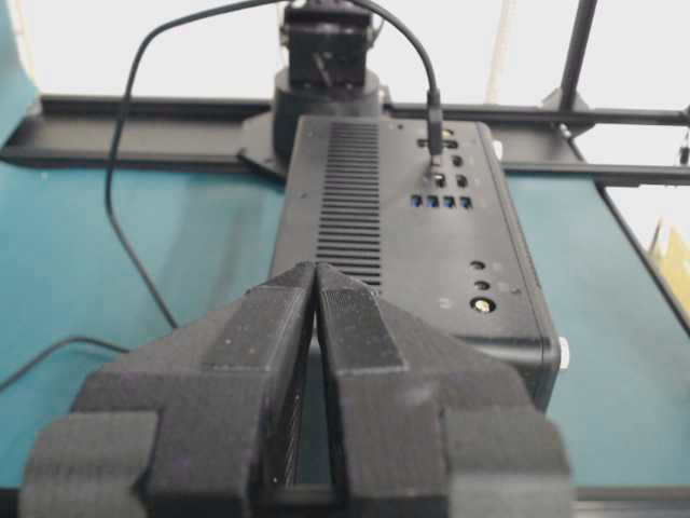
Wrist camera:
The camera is 366 millimetres above the table.
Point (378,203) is 195 millimetres above the table.
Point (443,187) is 192 millimetres above the table.
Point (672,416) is 0 millimetres above the table.
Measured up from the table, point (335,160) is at 195 millimetres.
